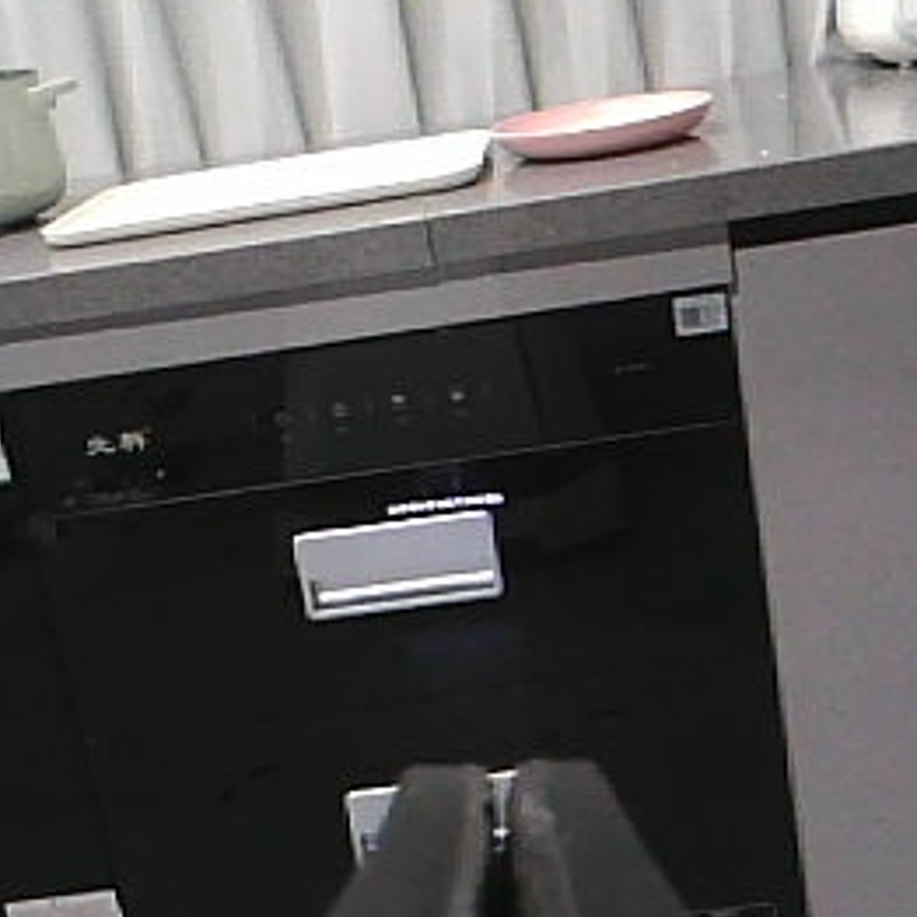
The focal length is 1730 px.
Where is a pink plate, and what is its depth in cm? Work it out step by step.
Location: (624, 120)
Opposite edges: (503, 143), (706, 109)
Size in the image = √((706 − 503)² + (143 − 109)²) = 206 px
True size ≈ 17.5 cm
Depth = focal length × true size / size in the image = 1730 × 17.5 / 206 = 147.0 cm
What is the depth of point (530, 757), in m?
1.483
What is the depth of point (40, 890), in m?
1.531
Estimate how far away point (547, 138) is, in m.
1.462
